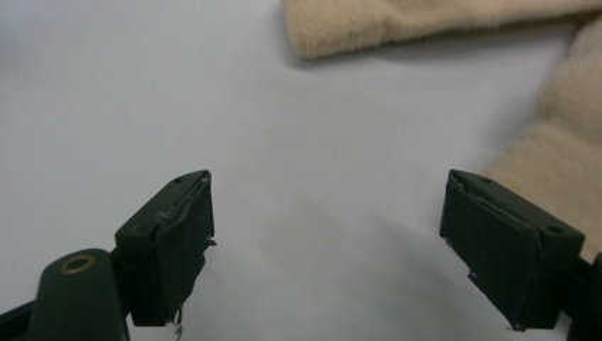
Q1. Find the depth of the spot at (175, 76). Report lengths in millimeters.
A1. 183 mm

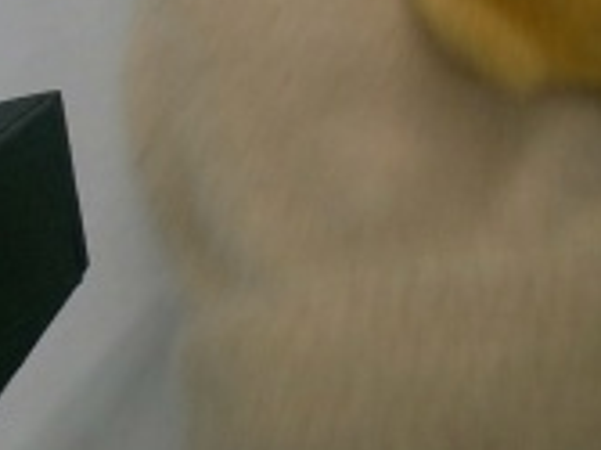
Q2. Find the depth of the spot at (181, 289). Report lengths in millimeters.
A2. 136 mm

